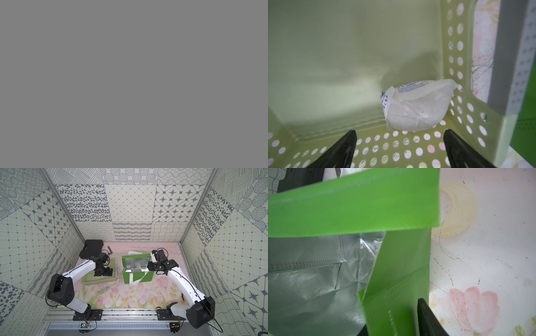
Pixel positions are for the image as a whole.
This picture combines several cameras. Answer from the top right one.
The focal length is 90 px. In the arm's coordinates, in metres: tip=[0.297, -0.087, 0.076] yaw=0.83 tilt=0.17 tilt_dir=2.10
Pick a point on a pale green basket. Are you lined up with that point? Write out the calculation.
Pale green basket: pixel (454, 61)
Going straight down, the gripper lands at: (399, 116)
Offset right in the picture ≈ 0.065 m
Offset up in the picture ≈ 0.065 m
Picture right, in the arm's axes = (cos(yaw), sin(yaw)) = (cos(0.83), sin(0.83)) = (0.675, 0.738)
Picture up, in the arm's axes = (-sin(yaw), cos(yaw)) = (-0.738, 0.675)
Move = offset right × picture right + offset up × picture up = 0.065 × (0.675, 0.738) + 0.065 × (-0.738, 0.675) = (-0.004, 0.092) m
New position = tip + move = (0.297, -0.087) + (-0.004, 0.092) = (0.293, 0.005) m
Length of the move = √((-0.004)² + 0.092²) = 0.092 m
Lined up (within 0.02 m)? 0.092 ≥ 0.02, so no
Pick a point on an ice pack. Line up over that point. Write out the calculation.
Ice pack: pixel (417, 107)
Going straight down, the gripper lands at: (399, 116)
Offset right in the picture ≈ 0.022 m
Offset up in the picture ≈ 0.012 m
Picture right, in the arm's axes = (cos(yaw), sin(yaw)) = (cos(0.83), sin(0.83)) = (0.675, 0.738)
Picture up, in the arm's axes = (-sin(yaw), cos(yaw)) = (-0.738, 0.675)
Move = offset right × picture right + offset up × picture up = 0.022 × (0.675, 0.738) + 0.012 × (-0.738, 0.675) = (0.006, 0.024) m
New position = tip + move = (0.297, -0.087) + (0.006, 0.024) = (0.303, -0.063) m
Length of the move = √(0.006² + 0.024²) = 0.025 m
Lined up before moving (within 0.02 m)? 0.025 ≥ 0.02, so no
